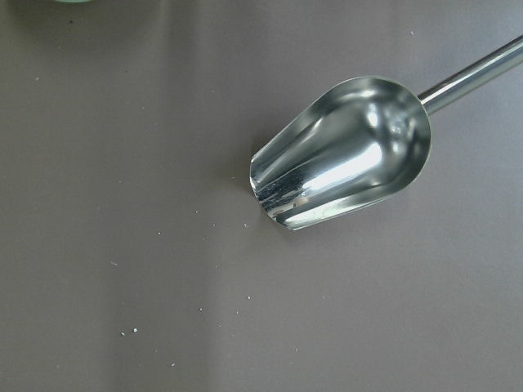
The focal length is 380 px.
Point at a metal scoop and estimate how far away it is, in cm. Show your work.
Position in the image: (343, 155)
Edge pixels: (366, 77), (419, 171)
Size in the image = √((419 - 366)² + (171 - 77)²) = 108 px
Actual size ≈ 8.4 cm
Depth = focal length × actual size / size in the image = 380 × 8.4 / 108 = 29.6 cm
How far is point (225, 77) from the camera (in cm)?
33.2
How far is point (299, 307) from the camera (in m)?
0.33
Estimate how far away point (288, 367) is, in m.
0.33
